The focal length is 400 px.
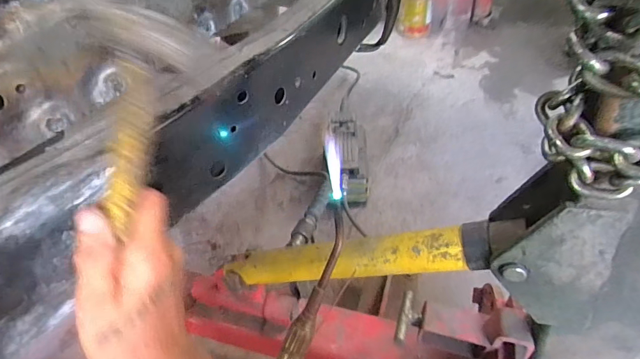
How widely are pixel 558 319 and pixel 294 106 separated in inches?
15.84

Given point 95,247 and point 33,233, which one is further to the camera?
point 33,233

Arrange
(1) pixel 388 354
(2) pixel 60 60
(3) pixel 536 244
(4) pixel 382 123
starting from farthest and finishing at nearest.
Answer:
1. (4) pixel 382 123
2. (1) pixel 388 354
3. (3) pixel 536 244
4. (2) pixel 60 60

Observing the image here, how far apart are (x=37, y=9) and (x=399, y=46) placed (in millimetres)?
1745

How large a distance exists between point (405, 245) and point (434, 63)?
142.7 cm

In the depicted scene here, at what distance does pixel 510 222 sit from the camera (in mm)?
479

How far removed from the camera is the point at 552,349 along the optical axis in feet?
1.748

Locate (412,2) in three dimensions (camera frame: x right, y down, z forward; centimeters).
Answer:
(43.3, -82.5, 185.9)

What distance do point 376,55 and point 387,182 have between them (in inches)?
29.97

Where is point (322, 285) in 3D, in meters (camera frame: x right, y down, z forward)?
(0.003, 0.105, 0.394)

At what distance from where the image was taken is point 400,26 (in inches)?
75.07

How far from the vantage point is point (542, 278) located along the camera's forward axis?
0.435m

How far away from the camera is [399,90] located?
160.1 cm

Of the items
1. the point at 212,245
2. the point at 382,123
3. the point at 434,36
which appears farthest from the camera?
the point at 434,36

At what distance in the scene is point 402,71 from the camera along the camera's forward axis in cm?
170.7

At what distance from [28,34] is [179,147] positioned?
14.7 cm

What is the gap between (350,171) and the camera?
109.8 cm

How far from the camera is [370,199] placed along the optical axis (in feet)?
3.911

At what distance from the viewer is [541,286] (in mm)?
444

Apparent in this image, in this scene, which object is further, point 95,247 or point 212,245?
point 212,245

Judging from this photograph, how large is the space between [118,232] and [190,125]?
0.501ft

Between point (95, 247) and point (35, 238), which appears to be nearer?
point (95, 247)

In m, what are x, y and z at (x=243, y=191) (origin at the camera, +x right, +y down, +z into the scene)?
(-0.242, 0.040, 1.267)
